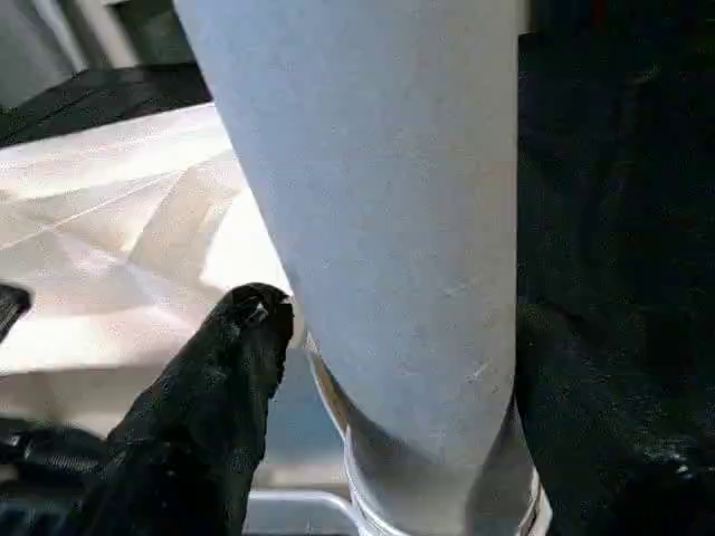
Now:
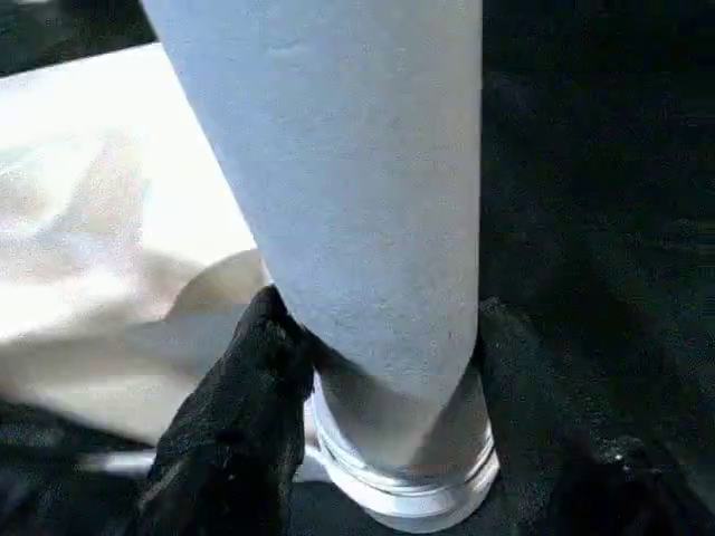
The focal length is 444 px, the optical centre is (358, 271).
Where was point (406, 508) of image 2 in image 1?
out of view
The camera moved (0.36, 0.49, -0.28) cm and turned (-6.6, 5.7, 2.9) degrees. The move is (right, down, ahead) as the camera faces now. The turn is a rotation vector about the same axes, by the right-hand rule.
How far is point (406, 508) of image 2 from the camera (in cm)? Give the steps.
Match in image 1: out of view, so can't triangulate
Depth by eye ~ 11.3 cm
